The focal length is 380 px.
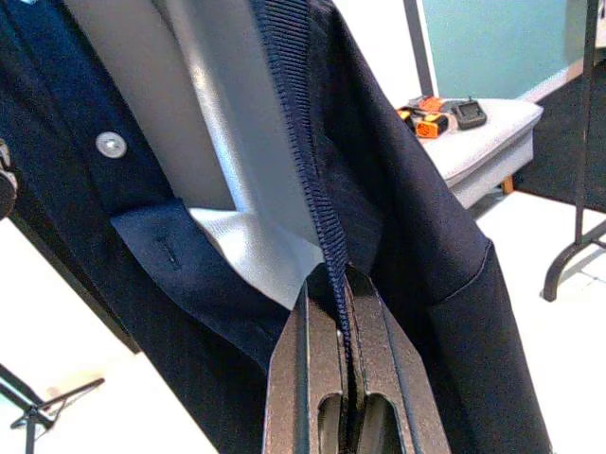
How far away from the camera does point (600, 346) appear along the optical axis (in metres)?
0.832

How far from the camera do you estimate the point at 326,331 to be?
0.246 ft

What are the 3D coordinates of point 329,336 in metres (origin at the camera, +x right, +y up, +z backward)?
(0.005, -0.023, -0.074)

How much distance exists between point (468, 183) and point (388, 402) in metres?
1.039

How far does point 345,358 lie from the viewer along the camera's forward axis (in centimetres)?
7.1

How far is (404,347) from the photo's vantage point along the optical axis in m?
0.073

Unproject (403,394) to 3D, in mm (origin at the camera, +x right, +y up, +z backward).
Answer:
(17, -30, -64)

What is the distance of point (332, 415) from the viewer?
0.065 metres

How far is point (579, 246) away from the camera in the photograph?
913 mm

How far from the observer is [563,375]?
81.6cm

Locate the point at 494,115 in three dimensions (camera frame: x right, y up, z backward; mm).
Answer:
(530, 289, -1048)

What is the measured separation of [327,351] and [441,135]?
1.086 m

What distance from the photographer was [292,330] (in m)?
0.076

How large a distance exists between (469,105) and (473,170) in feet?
0.719

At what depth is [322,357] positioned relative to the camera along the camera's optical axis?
0.229ft

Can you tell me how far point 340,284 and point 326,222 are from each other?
1.4 cm

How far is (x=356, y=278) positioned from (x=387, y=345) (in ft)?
0.062

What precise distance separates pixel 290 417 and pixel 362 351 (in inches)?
0.71
